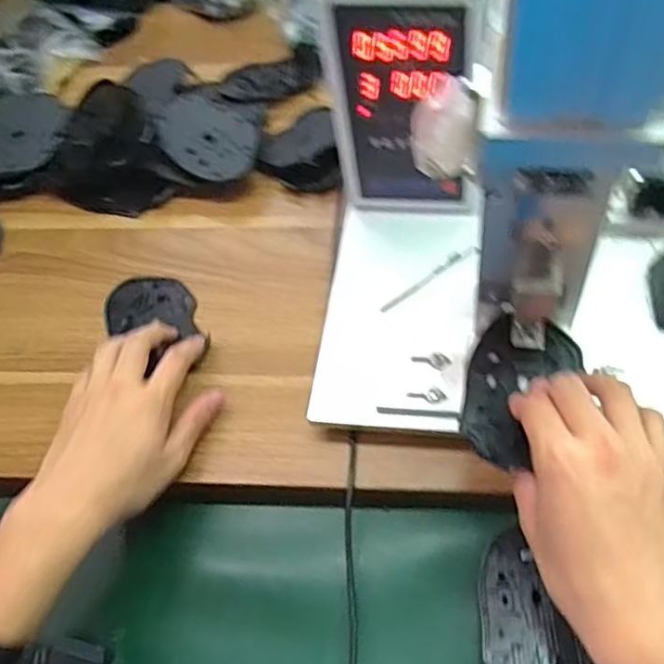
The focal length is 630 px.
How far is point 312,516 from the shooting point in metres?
0.454

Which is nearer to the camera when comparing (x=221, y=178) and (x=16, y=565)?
(x=16, y=565)

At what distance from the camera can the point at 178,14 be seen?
81.2 centimetres

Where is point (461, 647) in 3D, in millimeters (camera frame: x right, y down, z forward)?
(89, 217, 400)

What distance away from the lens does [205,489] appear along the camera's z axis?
1.584 feet

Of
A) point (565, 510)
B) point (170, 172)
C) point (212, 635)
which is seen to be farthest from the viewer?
point (170, 172)

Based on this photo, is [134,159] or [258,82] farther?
[258,82]

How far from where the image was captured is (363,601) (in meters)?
0.429

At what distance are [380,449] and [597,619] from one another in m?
0.209

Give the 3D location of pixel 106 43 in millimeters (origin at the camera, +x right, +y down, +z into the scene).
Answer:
(-244, -313, 787)

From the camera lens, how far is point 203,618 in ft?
1.423

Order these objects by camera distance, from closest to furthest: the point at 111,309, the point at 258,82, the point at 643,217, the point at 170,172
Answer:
the point at 643,217 → the point at 111,309 → the point at 170,172 → the point at 258,82

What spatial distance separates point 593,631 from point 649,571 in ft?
0.133

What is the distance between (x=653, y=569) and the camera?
0.279 m

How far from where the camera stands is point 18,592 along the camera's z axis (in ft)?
1.245

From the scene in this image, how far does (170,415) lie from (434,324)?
205 millimetres

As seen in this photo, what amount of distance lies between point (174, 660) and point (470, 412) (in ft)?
0.874

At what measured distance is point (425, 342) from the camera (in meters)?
0.468

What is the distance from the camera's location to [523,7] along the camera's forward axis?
21.1 centimetres

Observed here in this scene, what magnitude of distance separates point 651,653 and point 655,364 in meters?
0.227

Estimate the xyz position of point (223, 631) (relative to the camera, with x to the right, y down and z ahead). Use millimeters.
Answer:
(-75, 209, 426)

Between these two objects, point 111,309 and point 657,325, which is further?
point 111,309

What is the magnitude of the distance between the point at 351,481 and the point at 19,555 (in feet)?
0.690
